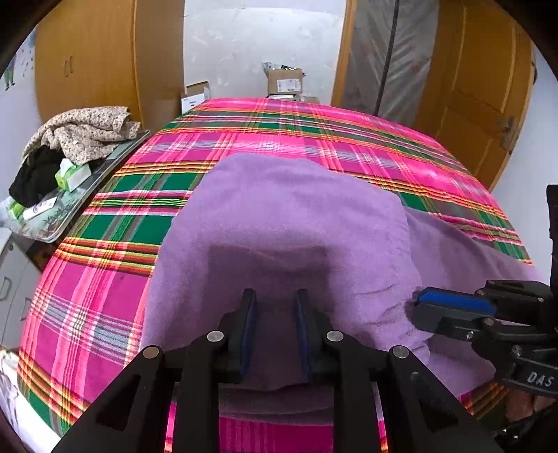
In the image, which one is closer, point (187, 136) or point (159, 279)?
point (159, 279)

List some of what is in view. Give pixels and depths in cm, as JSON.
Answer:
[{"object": "purple garment", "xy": [286, 216], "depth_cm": 15.9}, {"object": "plaid bedspread", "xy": [314, 139], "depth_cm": 32.8}]

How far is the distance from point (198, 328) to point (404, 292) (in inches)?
5.08

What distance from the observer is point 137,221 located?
0.18 metres

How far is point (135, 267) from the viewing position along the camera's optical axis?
0.485ft

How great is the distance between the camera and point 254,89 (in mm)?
1093

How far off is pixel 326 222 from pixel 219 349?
11.7 centimetres

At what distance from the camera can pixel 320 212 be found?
16.4cm

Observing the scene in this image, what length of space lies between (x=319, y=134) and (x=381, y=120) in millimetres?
338

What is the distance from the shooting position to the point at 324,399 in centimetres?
9.0

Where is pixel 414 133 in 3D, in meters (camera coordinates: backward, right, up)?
(-0.513, 0.427, 0.332)

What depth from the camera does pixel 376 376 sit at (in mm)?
64

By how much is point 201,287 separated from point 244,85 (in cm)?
137.5

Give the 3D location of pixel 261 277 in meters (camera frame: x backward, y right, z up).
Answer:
(-0.131, -0.010, -0.023)

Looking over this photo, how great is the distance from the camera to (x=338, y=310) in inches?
4.57

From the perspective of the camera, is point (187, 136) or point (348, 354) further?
point (187, 136)

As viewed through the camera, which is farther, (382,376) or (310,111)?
(310,111)

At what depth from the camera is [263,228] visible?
0.15 metres
